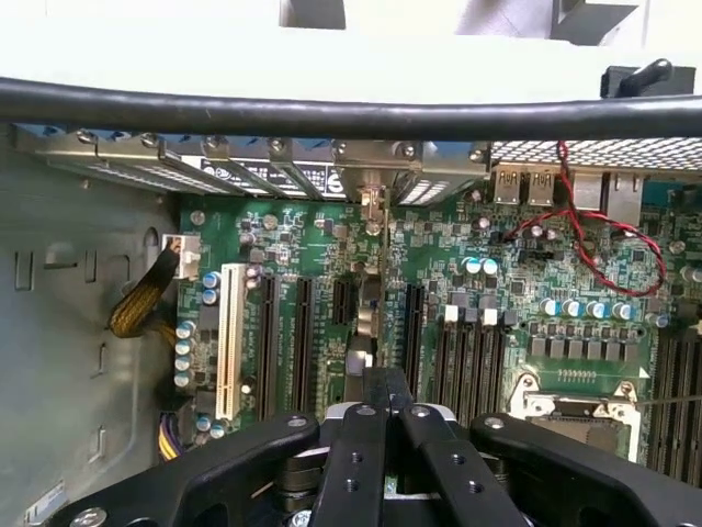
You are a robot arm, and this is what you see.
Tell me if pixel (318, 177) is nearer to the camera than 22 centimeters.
yep
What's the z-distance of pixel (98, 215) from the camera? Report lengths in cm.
18.2 centimeters
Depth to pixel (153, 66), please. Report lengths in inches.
3.6 inches
